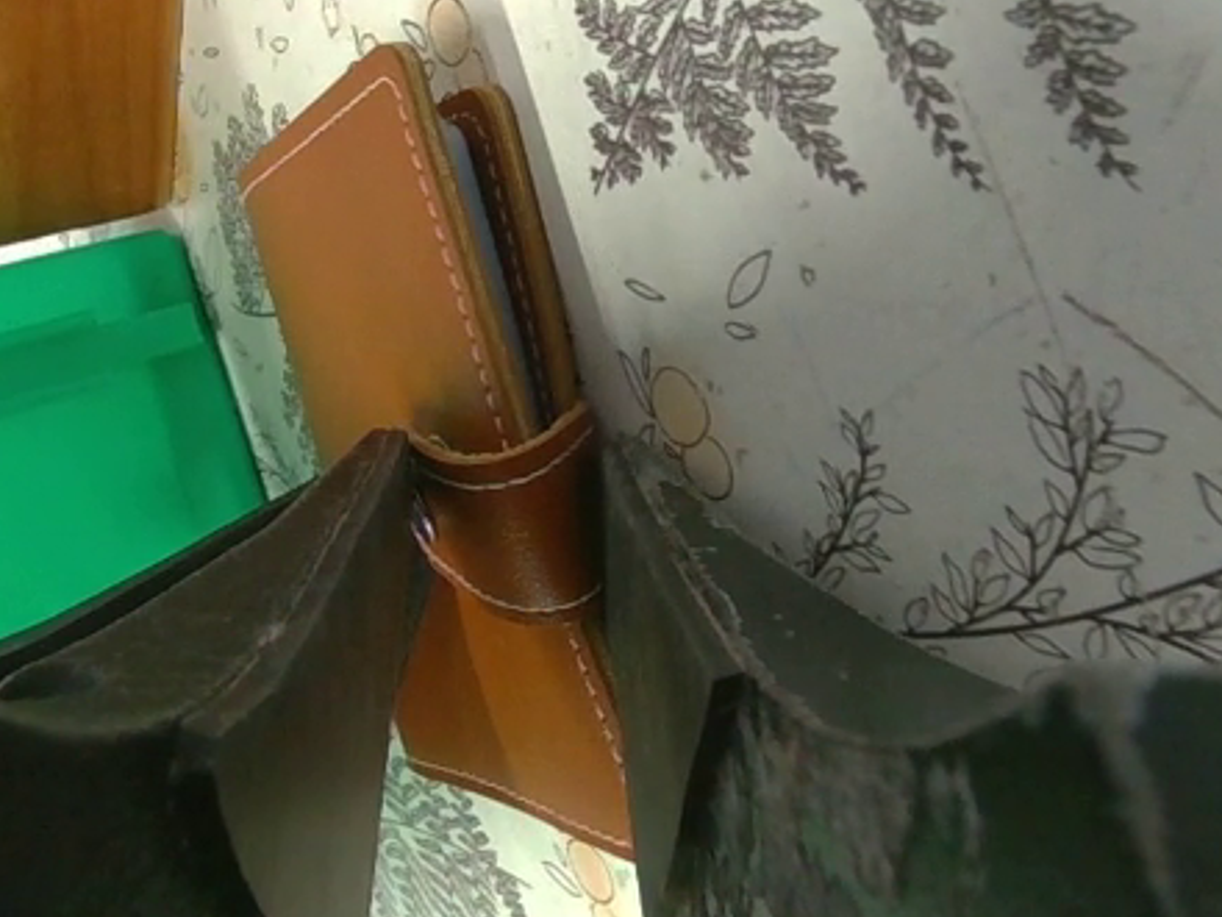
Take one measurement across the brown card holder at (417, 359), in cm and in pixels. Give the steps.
Actual span ≈ 10.9 cm
Opposite edges: (352, 68), (578, 838)
Apparent span = √((578 − 352)² + (838 − 68)²) = 802 px
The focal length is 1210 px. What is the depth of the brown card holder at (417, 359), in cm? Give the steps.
Depth = focal length × actual span / apparent span = 1210 × 10.9 / 802 = 16.4 cm
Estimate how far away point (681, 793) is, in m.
0.09
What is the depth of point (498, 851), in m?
0.22
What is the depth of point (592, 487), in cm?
15.0
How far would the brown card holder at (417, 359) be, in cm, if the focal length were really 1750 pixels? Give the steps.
Depth = focal length × actual span / apparent span = 1750 × 10.9 / 802 = 23.8 cm
